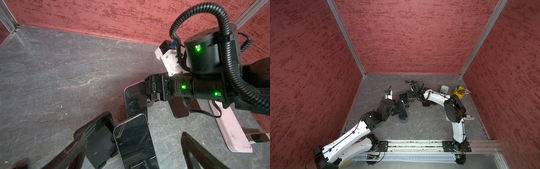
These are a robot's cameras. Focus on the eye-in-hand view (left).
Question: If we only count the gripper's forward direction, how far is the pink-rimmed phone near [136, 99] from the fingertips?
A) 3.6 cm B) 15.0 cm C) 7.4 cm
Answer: B) 15.0 cm

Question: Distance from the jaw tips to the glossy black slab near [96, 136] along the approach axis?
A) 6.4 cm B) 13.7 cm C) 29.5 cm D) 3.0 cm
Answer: A) 6.4 cm

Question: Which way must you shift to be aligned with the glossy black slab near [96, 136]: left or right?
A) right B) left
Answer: B) left

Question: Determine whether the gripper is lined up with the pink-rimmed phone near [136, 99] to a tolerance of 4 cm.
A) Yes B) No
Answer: B) No

